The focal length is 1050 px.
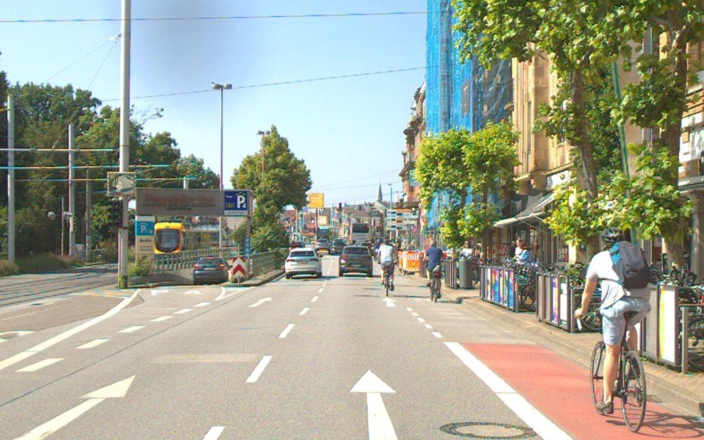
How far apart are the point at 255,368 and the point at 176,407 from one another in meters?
3.38

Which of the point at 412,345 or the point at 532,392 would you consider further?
the point at 412,345

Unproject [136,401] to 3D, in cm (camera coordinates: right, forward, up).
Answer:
(-232, 1133, -186)

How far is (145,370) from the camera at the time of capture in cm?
1427

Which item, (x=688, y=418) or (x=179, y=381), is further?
(x=179, y=381)

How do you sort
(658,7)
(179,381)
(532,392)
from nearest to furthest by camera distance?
1. (532,392)
2. (179,381)
3. (658,7)

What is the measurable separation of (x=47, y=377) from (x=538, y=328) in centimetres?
996

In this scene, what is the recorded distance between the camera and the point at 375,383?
1241 cm

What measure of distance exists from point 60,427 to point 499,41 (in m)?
14.2

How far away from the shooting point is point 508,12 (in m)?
21.7

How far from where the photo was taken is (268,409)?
34.4ft

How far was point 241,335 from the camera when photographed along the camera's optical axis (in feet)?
63.0

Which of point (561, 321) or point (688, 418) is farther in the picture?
point (561, 321)

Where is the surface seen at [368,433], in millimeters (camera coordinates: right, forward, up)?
(148, 8947, -1737)

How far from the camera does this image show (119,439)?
8.93 metres

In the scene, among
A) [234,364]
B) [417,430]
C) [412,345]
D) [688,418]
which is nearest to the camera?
[417,430]

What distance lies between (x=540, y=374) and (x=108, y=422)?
19.9ft

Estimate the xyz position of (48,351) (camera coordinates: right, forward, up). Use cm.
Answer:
(-497, 1729, -206)

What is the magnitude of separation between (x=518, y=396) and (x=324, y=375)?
2656 millimetres

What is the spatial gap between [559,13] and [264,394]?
9131 millimetres

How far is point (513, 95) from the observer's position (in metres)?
47.8

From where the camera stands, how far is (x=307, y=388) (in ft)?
39.0

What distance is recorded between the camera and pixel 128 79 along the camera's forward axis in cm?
4212
